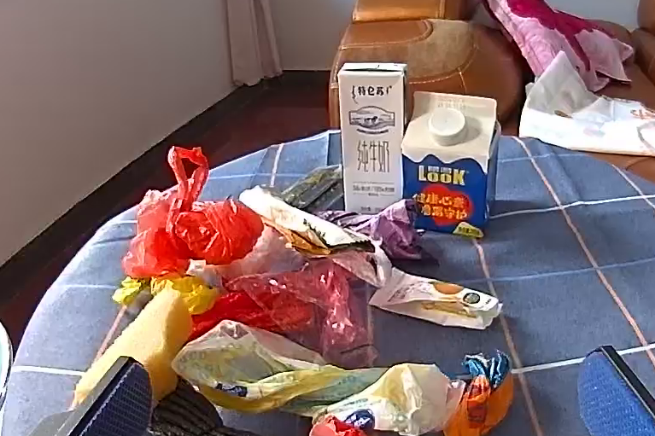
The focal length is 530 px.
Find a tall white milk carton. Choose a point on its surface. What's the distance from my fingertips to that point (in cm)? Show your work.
Where the fingertips would meet: pixel (363, 353), depth ≈ 12.9 cm
Tall white milk carton: pixel (368, 89), depth ≈ 42.3 cm
Forward = object depth - fingertip depth = 42.3 - 12.9 = 29.4 cm
Right of the fingertips ≈ 0.7 cm
Down from the fingertips ≈ -13.3 cm
Total distance = √(forward² + right² + down²) = √(29.4² + 0.7² + (-13.3)²) = 32.3 cm
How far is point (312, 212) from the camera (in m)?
0.479
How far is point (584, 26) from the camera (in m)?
1.763
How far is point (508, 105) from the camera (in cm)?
129.5
